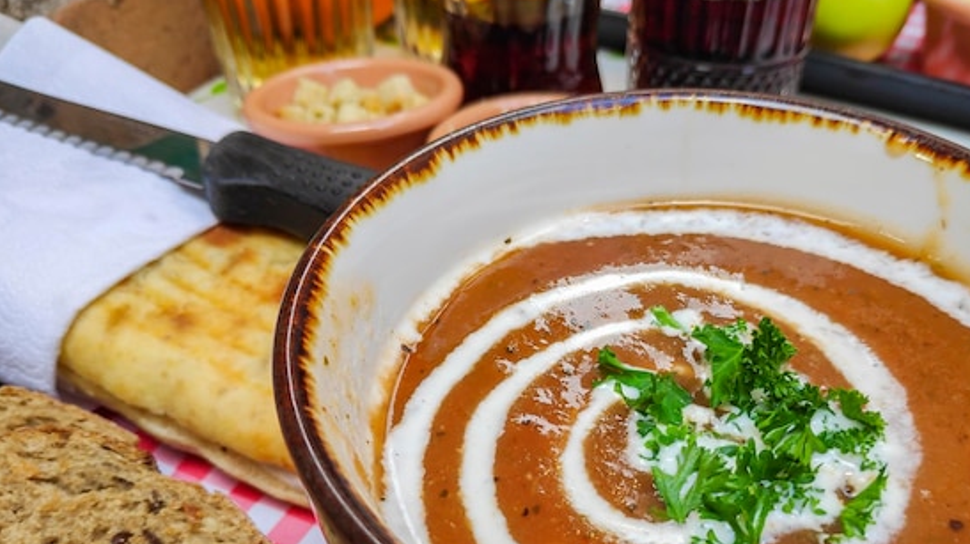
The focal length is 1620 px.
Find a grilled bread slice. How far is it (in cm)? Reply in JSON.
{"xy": [197, 353], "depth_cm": 52.0}
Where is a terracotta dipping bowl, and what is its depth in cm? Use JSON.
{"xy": [357, 133], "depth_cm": 59.8}
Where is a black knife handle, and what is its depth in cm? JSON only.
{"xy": [277, 185], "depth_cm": 55.0}
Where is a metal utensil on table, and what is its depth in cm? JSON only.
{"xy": [169, 155], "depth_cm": 58.2}
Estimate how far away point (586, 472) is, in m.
0.41
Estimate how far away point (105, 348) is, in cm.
52.8
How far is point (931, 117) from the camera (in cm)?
63.4
